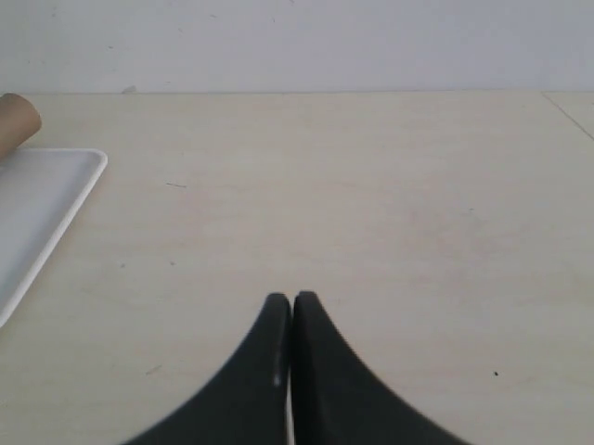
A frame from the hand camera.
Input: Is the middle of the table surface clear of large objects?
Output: Yes, it is clear.
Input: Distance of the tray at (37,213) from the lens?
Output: 43.6cm
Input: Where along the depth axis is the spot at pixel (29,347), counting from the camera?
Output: 31.3cm
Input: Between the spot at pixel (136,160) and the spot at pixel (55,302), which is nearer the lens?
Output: the spot at pixel (55,302)
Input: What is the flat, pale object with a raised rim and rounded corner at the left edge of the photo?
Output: It appears to be a tray.
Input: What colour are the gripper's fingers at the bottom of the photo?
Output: The gripper's fingers are black.
